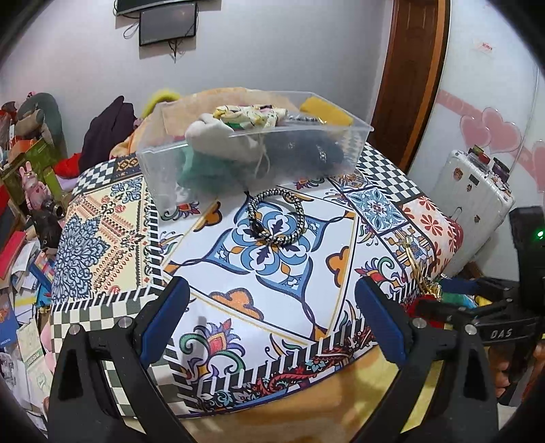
[request] How far off is the spot at (255, 63) from whoever took this picture in centimeters?
[reply] The spot at (255, 63) sits about 130.0cm away.
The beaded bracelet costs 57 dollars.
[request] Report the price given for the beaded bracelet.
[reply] 57 dollars
[request] Okay, how far behind the spot at (168, 324) does the spot at (288, 82) sit in centimeters?
[reply] Around 143.7cm, I think.
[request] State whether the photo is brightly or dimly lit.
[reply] Brightly lit
[request] Report the depth value at the patterned cloth at (333, 238). (in centimeters)
[reply] It's roughly 19.4cm from the lens.
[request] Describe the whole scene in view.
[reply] A table with a colourful patterned cover holds a clear plastic bin filled with fabric-like items, with a dark beaded loop lying in front of it. Black gripper parts show along the lower and right edges, and a hand is visible at the lower right. Clutter is piled on the left, and a brown door and a pale wall with pink hearts are in the background.
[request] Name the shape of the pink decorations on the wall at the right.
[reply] They are heart-shaped.
[request] depth check: the spot at (372, 224) vs the spot at (313, 298), which is farther
[reply] The spot at (372, 224) is further.
